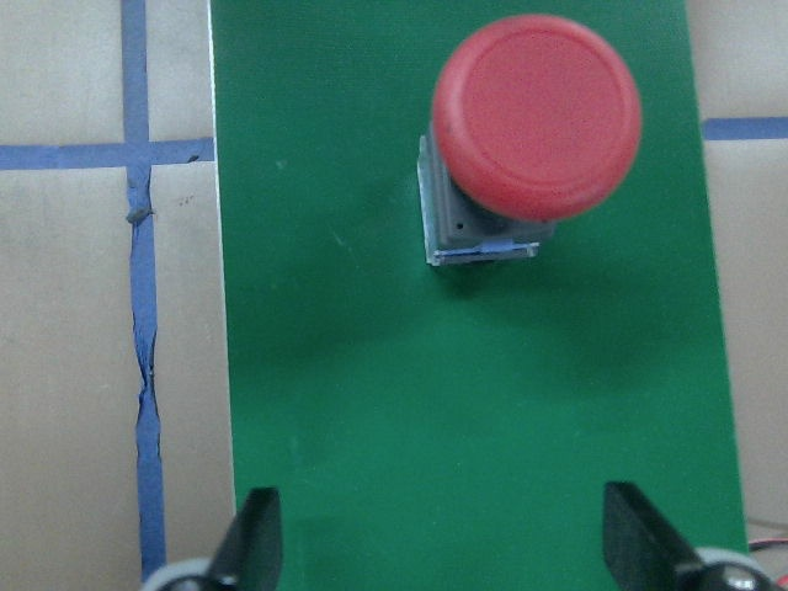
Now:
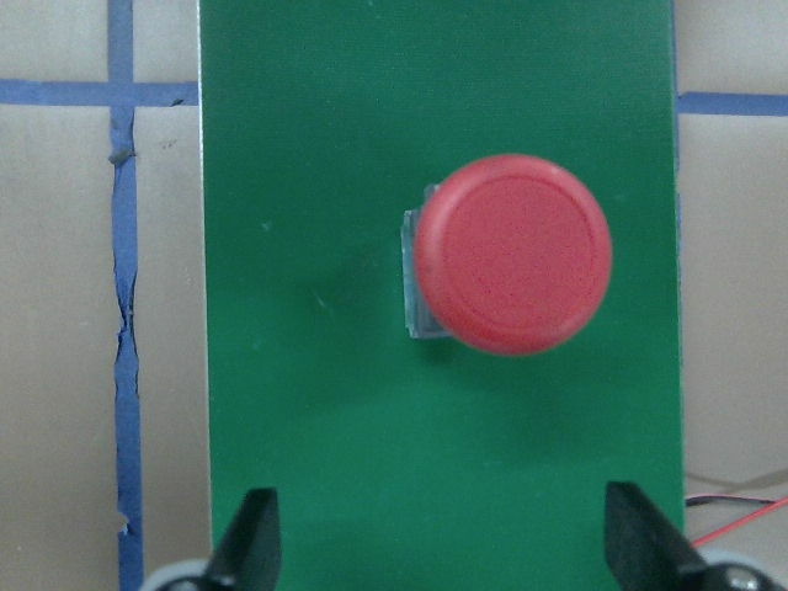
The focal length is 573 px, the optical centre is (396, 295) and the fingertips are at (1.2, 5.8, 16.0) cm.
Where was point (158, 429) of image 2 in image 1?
[181, 492]
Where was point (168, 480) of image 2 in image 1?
[192, 543]
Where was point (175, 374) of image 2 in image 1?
[197, 434]
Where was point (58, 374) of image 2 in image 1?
[78, 440]
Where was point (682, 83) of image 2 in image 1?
[702, 110]
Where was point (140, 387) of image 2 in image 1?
[163, 449]
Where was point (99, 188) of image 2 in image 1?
[117, 248]
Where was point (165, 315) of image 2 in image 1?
[186, 374]
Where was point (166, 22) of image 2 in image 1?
[181, 82]
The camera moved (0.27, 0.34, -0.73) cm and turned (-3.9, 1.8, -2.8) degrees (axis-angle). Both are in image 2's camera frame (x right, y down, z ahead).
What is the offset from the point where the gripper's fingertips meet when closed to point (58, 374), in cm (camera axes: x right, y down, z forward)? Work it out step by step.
Same point in image 1: (78, 440)
Lens distortion: small
Corrected for the turn = (78, 440) rotated by (3.9, -1.8, 2.8) degrees = (53, 385)
Shift in y = 385 − 374 = 11 px
Pixels from centre = 385 − 295 = 90 px
Depth = (focal length × move down − pixels from centre × move ahead) ÷ shift = (573 × 0.34 − 90 × (-0.73)) ÷ 11 = (194.82 − (-65.7)) ÷ 11 = 260.52 ÷ 11 = 23.7 cm
Right of the camera = (x − centre x) × depth ÷ focal length = (58 − 396) × 23.7 ÷ 573 = -14.0 cm
Down from the camera = (y − centre y) × depth ÷ focal length = (374 − 295) × 23.7 ÷ 573 = 3.3 cm
Offset = (right, down, depth) − fingertips = (-14.0, 3.3, 23.7) − (1.2, 5.8, 16.0) = (-15.2, -2.5, 7.7) cm
Is that point where the fingertips would close? no
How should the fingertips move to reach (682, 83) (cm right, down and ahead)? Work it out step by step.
Same point in image 1: (702, 110)
Lens distortion: small
Corrected for the turn = (702, 110) rotated by (3.9, -1.8, 2.8) degrees = (696, 84)
Shift in x = 696 − 682 = 14 px
Pixels from centre = 696 − 396 = 300 px
Depth = (focal length × move right − pixels from centre × move ahead) ÷ shift = (573 × 0.27 − 300 × (-0.73)) ÷ 14 = (154.71 − (-219)) ÷ 14 = 373.71 ÷ 14 = 26.7 cm
Right of the camera = (x − centre x) × depth ÷ focal length = (682 − 396) × 26.7 ÷ 573 = 13.3 cm
Down from the camera = (y − centre y) × depth ÷ focal length = (83 − 295) × 26.7 ÷ 573 = -9.9 cm
Offset = (right, down, depth) − fingertips = (13.3, -9.9, 26.7) − (1.2, 5.8, 16.0) = (12.1, -15.7, 10.7) cm
Is that point where the fingertips would close? no
